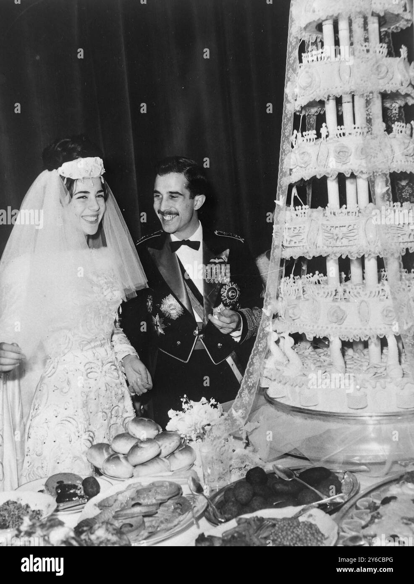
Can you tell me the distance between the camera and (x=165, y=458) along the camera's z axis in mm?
2295

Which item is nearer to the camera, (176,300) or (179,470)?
(179,470)

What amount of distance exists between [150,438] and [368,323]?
1.09 m

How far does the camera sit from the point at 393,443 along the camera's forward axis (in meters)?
2.13

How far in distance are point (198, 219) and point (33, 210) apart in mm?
828

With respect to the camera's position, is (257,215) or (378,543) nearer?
(378,543)

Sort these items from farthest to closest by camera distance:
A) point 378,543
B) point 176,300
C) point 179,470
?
point 176,300
point 179,470
point 378,543

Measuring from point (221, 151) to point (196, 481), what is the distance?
1624 millimetres

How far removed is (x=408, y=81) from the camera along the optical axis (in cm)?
214

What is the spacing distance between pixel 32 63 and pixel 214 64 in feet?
3.03

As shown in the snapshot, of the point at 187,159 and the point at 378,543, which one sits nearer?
the point at 378,543

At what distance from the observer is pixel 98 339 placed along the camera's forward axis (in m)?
2.54

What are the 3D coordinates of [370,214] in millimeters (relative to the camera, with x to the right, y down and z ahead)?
(664, -315, 2076)

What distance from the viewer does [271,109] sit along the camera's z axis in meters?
2.67

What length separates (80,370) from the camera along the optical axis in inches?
97.7

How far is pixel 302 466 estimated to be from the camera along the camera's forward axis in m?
2.24

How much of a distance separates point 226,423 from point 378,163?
135 centimetres

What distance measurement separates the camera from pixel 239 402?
2.43 m

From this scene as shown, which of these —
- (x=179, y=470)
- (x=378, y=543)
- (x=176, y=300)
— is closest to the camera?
(x=378, y=543)

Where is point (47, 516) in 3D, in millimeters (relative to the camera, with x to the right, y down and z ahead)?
(-631, 885, 2020)

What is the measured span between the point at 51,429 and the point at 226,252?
124 centimetres

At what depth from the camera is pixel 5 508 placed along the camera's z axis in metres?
2.12

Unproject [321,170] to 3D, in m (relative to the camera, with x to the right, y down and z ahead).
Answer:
(0.48, -0.50, 2.12)
